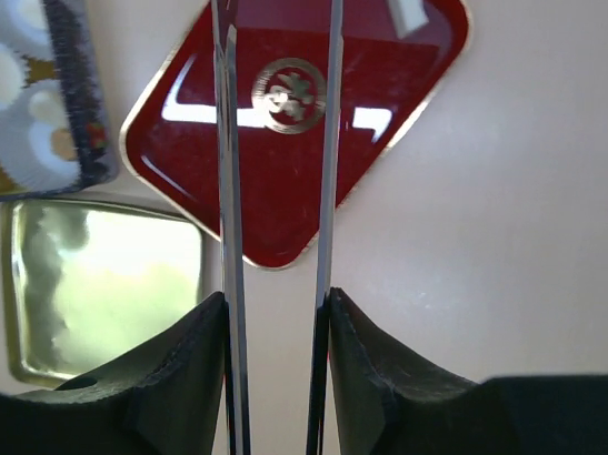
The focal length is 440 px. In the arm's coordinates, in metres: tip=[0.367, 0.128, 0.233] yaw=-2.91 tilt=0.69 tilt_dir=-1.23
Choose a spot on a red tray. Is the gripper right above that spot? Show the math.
Red tray: at (391, 73)
Where the gripper would land: (310, 218)
Offset right in the image ≈ 0.059 m
Offset up in the image ≈ 0.107 m
Image right, in the arm's axes = (cos(yaw), sin(yaw)) = (cos(-2.91), sin(-2.91)) = (-0.973, -0.230)
Image up, in the arm's axes = (-sin(yaw), cos(yaw)) = (0.230, -0.973)
Move = offset right * image right + offset up * image up = 0.059 * (-0.973, -0.230) + 0.107 * (0.230, -0.973) = (-0.033, -0.118) m
New position = tip + move = (0.367, 0.128) + (-0.033, -0.118) = (0.334, 0.010) m
Length of the move = sqrt((-0.033)^2 + (-0.118)^2) = 0.123 m
Lined up (within 0.02 m)? 0.123 >= 0.02, so no
